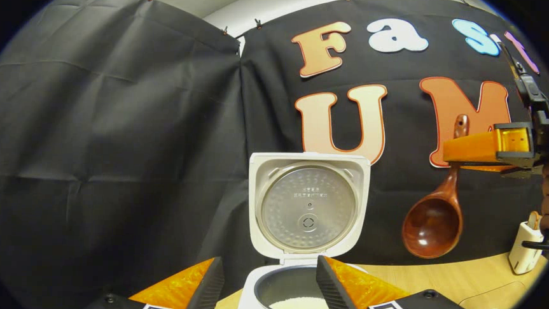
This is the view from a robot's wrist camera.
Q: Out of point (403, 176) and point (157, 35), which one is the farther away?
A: Point (157, 35), it's more distant.
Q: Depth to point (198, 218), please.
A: It's about 660 millimetres away.
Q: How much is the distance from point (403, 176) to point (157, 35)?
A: The distance is about 1137 millimetres.
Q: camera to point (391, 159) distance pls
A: Close to 544 millimetres.
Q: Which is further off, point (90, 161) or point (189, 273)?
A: My answer is point (90, 161).
